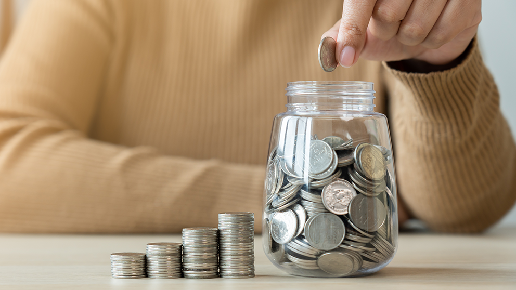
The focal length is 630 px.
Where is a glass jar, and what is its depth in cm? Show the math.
Pixel: (329, 184)
Endpoints: (329, 276), (331, 81)
Size in pixels = sqrt((331 - 329)^2 + (276 - 81)^2) = 195 px
True size: about 11.1 cm
Depth = focal length * true size / size in pixels = 630 * 11.1 / 195 = 35.9 cm
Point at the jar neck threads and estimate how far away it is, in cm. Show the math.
Pixel: (330, 96)
Endpoints: (286, 95), (373, 96)
Size in pixels = sqrt((373 - 286)^2 + (96 - 95)^2) = 87 px
True size: about 5.3 cm
Depth = focal length * true size / size in pixels = 630 * 5.3 / 87 = 38.4 cm
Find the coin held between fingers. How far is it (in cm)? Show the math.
Pixel: (327, 54)
Endpoints: (327, 36), (327, 71)
Size in pixels = 71 - 36 = 35 px
True size: about 2.1 cm
Depth = focal length * true size / size in pixels = 630 * 2.1 / 35 = 37.8 cm
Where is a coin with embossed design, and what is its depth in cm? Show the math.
Pixel: (338, 196)
Endpoints: (331, 212), (345, 180)
Size in pixels = sqrt((345 - 331)^2 + (212 - 180)^2) = 35 px
True size: about 2.0 cm
Depth = focal length * true size / size in pixels = 630 * 2.0 / 35 = 36.0 cm
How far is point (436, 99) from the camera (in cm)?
52.4
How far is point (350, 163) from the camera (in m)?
0.353
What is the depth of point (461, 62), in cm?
49.3
